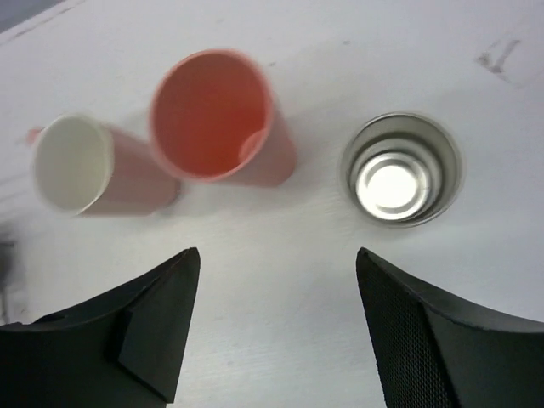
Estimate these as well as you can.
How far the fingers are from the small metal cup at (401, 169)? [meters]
0.192 meters
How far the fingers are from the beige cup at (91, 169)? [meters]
0.235 meters
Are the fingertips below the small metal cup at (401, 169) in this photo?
yes
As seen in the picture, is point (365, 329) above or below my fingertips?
below
